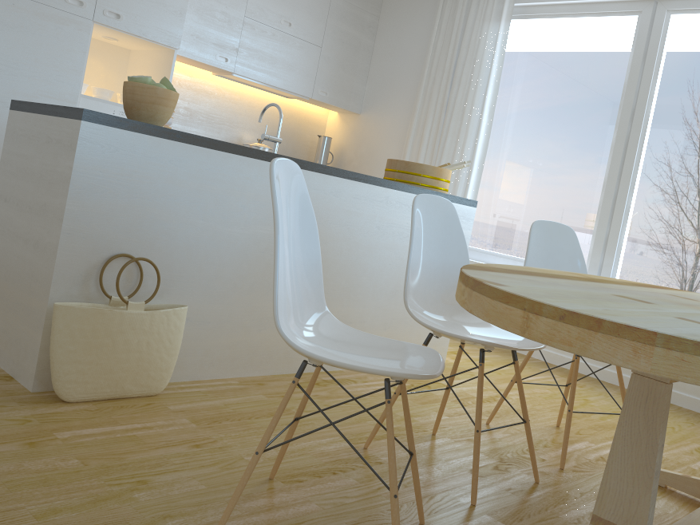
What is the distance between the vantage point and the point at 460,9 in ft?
17.6

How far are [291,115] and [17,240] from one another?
12.4 feet

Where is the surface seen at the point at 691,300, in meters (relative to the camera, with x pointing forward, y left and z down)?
(2.17, -1.04, 0.11)

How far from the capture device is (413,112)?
5.60 m

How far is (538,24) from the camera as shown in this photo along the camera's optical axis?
5.08 metres

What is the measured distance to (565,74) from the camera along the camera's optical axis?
4.92m

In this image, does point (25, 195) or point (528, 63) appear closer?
point (25, 195)

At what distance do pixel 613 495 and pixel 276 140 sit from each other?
1.92 m

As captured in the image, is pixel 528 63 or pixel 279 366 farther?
pixel 528 63

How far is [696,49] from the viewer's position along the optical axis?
4.35 m

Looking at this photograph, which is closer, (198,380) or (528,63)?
(198,380)

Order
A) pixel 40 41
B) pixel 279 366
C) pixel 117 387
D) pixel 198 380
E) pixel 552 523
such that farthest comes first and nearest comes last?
pixel 40 41, pixel 279 366, pixel 198 380, pixel 117 387, pixel 552 523

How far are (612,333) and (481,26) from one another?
455 cm

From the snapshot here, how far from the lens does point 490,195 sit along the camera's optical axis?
17.3 feet

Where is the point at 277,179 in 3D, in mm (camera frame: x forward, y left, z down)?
(1697, 176, -202)

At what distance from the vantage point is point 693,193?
4.33 metres

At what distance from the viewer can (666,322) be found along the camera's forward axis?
1.26 meters

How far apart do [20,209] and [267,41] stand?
3099 mm

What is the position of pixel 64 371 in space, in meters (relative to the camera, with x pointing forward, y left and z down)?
(2.27, 0.91, 0.35)

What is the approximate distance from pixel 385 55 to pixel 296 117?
93 cm

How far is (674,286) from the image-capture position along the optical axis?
172 inches

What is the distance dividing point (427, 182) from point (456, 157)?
149 cm

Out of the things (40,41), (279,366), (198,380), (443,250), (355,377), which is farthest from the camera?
(40,41)
